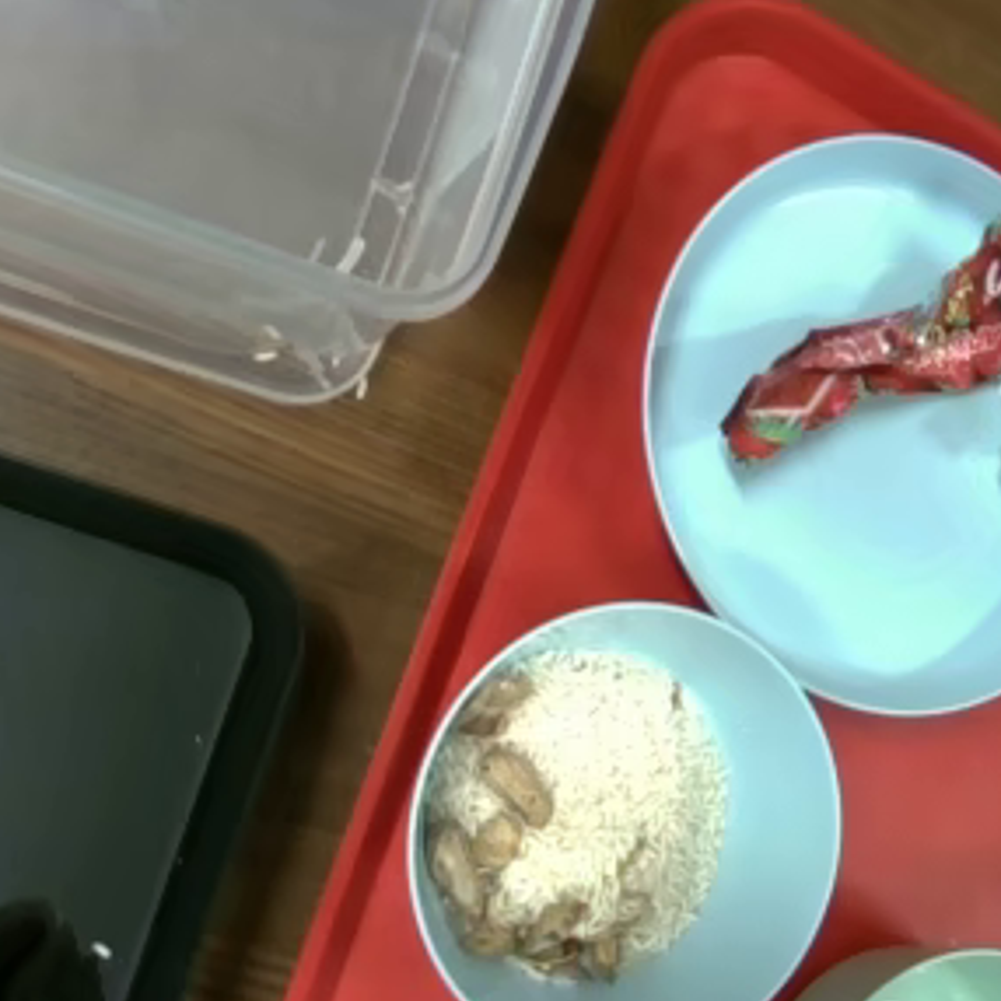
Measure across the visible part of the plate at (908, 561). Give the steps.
Actual size ≈ 18.3 cm
Edges: (836, 143), (936, 712)
Apparent size = √((936 - 836)² + (712 - 143)²) = 578 px
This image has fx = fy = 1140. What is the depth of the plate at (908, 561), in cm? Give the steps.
Distance from the camera = focal length · actual size / apparent size = 1140 · 18.3 / 578 = 36.1 cm
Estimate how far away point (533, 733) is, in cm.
31.3
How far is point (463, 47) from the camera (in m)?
0.331
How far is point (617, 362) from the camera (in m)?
0.346
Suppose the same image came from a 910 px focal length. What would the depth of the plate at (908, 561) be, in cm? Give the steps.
Distance from the camera = focal length · actual size / apparent size = 910 · 18.3 / 578 = 28.8 cm
